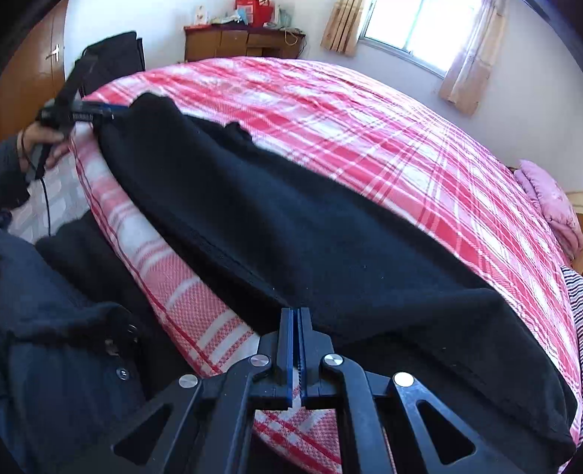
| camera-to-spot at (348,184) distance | 0.249 metres |
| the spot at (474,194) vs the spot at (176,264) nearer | the spot at (176,264) |
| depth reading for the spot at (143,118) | 0.227 metres |
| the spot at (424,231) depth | 0.223 metres |
